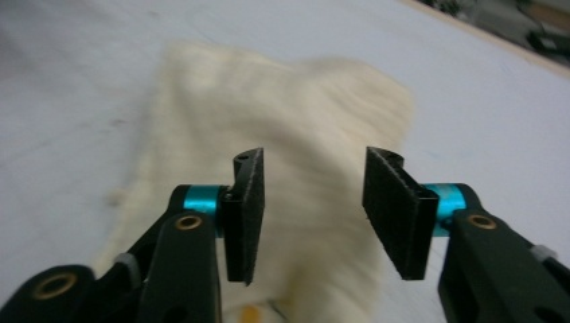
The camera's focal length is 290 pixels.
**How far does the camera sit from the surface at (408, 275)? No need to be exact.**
approximately 0.08 meters

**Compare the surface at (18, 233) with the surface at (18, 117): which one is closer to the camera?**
the surface at (18, 233)

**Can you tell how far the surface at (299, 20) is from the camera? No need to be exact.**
approximately 0.29 meters

